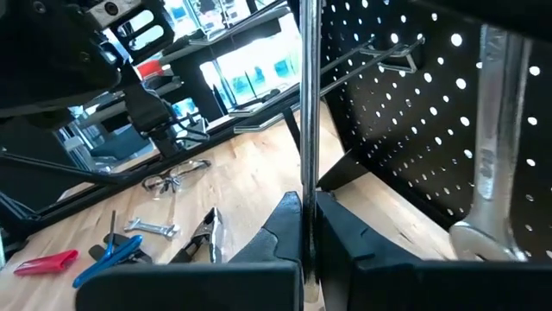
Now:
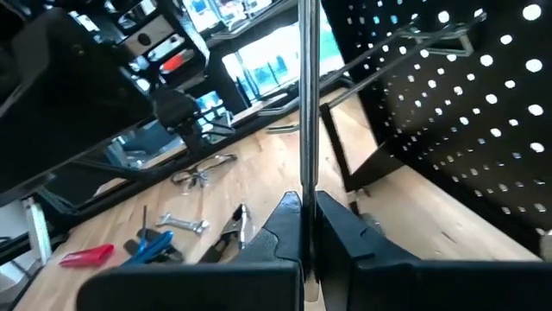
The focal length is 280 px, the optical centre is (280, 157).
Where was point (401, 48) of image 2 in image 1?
[363, 63]
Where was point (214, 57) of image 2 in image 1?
[191, 64]
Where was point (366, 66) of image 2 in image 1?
[334, 78]
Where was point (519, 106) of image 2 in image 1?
[454, 118]
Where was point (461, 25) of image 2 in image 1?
[406, 46]
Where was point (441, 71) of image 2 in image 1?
[394, 85]
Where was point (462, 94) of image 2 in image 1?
[412, 106]
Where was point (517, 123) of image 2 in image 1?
[452, 132]
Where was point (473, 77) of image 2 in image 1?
[418, 91]
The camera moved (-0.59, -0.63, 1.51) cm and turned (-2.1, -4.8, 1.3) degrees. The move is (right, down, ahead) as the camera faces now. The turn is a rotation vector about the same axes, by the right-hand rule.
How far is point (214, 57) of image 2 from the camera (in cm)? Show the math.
Match in image 1: (191, 64)
Lens distortion: small
Corrected for the turn = (191, 64) rotated by (2.1, 4.8, -1.3) degrees = (213, 57)
Shift in x = 213 − 214 = -1 px, too small to triangulate
Depth ≈ 92.8 cm
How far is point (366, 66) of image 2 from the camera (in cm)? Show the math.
Match in image 1: (334, 78)
Lens distortion: small
Corrected for the turn = (334, 78) rotated by (2.1, 4.8, -1.3) degrees = (358, 64)
Shift in x = 358 − 366 = -8 px, too small to triangulate
Depth ≈ 29.8 cm
